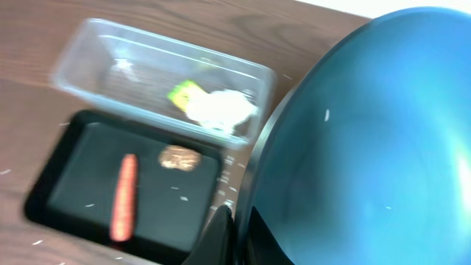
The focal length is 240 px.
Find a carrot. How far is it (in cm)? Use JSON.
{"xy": [121, 228], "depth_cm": 36.1}
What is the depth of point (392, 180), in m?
0.142
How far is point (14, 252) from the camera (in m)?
0.366
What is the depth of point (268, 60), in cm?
49.9
